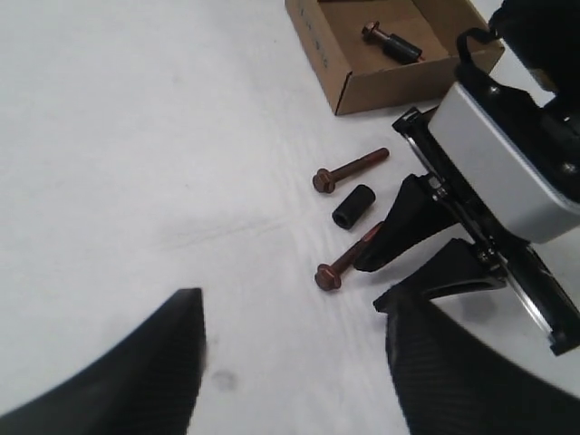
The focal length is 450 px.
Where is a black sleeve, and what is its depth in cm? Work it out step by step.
Pixel: (353, 205)
Endpoints: (337, 225), (370, 187)
Apparent span = √((370 - 337)² + (225 - 187)²) = 50 px
Actual span ≈ 3.9 cm
Depth = focal length · actual span / apparent span = 450 · 3.9 / 50 = 35.1 cm
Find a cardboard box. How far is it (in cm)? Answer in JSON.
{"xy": [349, 76], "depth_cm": 35.5}
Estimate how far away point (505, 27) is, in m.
0.217
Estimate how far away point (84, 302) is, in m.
0.285
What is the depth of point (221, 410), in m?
0.263
